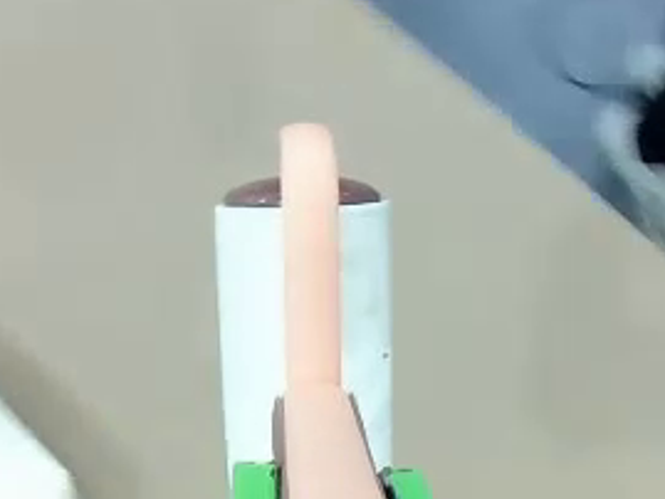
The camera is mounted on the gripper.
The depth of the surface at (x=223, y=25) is 59.5 centimeters.
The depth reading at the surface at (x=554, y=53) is 159.0 centimeters.
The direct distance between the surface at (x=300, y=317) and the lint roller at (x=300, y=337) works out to 0.4 centimeters.
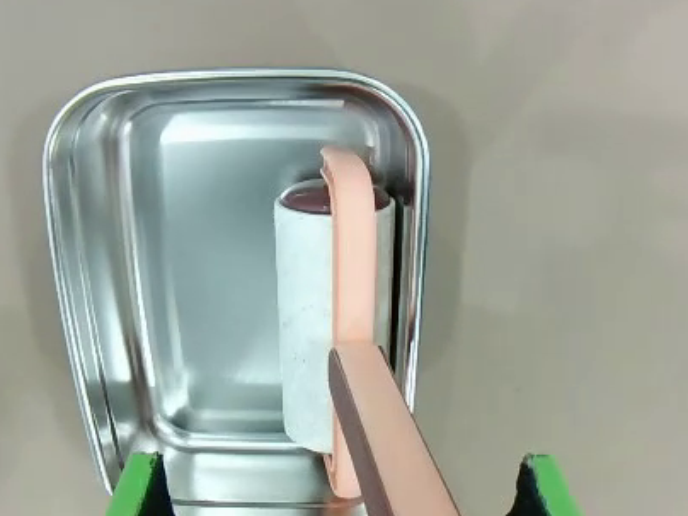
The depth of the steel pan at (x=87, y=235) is 22.2 centimeters.
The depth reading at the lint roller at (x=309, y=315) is 22.6 centimeters.
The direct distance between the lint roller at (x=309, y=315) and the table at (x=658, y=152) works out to 17.0 centimeters.
